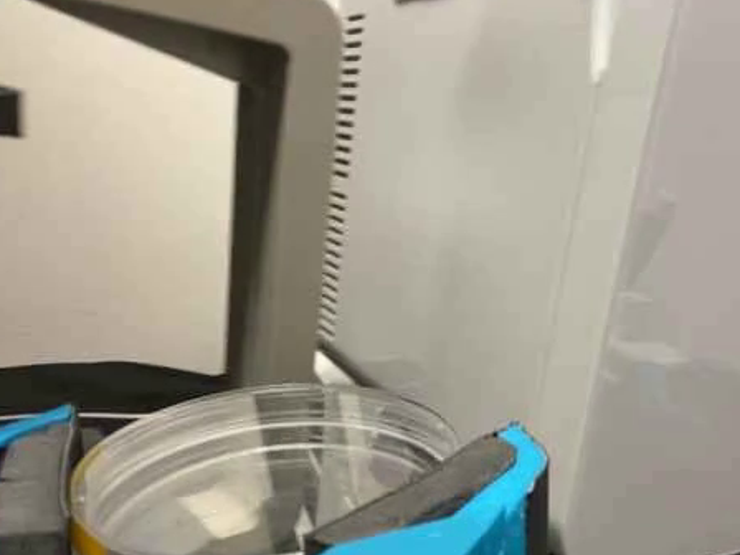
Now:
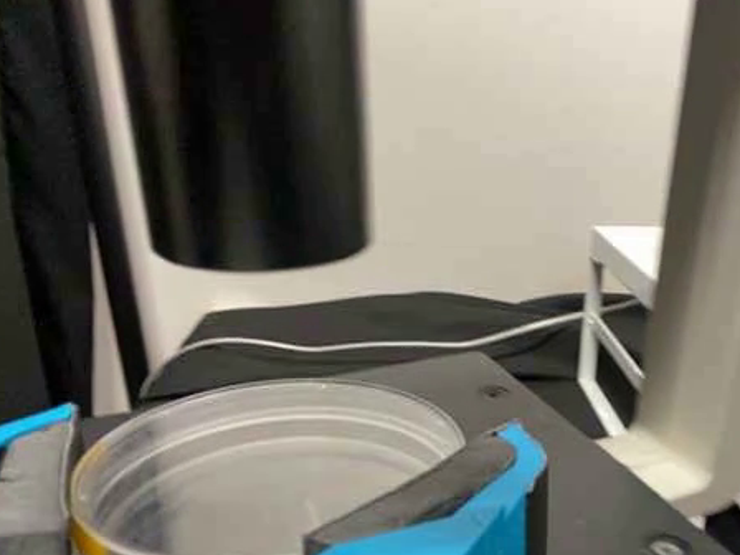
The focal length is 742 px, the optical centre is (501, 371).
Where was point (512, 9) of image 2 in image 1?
[210, 118]
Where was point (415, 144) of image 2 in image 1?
[107, 229]
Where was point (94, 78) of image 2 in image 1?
out of view
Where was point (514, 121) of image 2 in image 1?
[212, 216]
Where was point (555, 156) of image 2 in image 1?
hidden
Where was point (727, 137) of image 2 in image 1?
[255, 294]
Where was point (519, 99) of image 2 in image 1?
[217, 197]
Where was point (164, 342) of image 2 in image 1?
out of view
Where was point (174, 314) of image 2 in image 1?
out of view
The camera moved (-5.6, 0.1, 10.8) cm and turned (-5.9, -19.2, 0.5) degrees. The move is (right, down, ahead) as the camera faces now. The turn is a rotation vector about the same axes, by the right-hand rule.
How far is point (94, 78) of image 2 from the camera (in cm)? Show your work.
Same point in image 1: out of view, so can't triangulate
Depth ≈ 78.9 cm
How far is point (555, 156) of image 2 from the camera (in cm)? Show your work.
Same point in image 1: hidden, so can't triangulate
Depth ≈ 92.9 cm
